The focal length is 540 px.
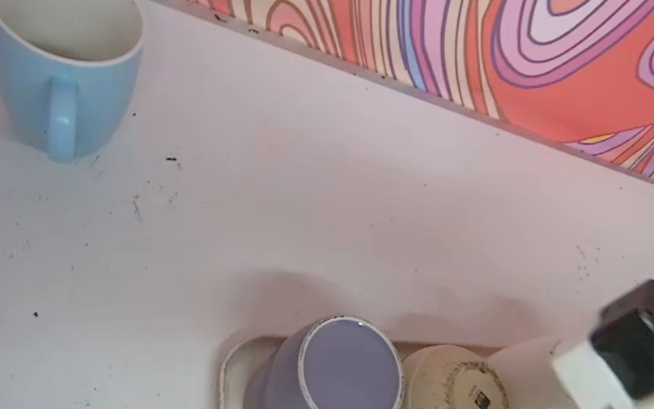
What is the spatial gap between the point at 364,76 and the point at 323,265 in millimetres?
246

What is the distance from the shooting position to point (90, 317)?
0.379 meters

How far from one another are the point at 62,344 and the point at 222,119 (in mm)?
224

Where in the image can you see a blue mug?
(63, 52)

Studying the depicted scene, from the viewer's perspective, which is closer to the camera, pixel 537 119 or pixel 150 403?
pixel 150 403

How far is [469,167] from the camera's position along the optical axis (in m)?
0.625

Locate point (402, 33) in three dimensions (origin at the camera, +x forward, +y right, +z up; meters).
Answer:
(0.631, 0.091, 0.175)

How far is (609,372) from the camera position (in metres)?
0.189

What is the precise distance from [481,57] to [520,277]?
25.4 centimetres

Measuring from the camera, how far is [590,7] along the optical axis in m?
0.608

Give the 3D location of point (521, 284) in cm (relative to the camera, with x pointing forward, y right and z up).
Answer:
(56.0, 21.4, -8.1)

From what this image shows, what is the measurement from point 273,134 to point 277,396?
0.258 m

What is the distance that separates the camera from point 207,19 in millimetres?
587

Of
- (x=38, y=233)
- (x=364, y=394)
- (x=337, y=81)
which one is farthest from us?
(x=337, y=81)

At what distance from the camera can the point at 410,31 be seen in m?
0.629

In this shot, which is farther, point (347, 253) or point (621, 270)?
point (621, 270)

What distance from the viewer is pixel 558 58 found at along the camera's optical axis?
25.96 inches

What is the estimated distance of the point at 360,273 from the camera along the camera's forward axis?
0.484m
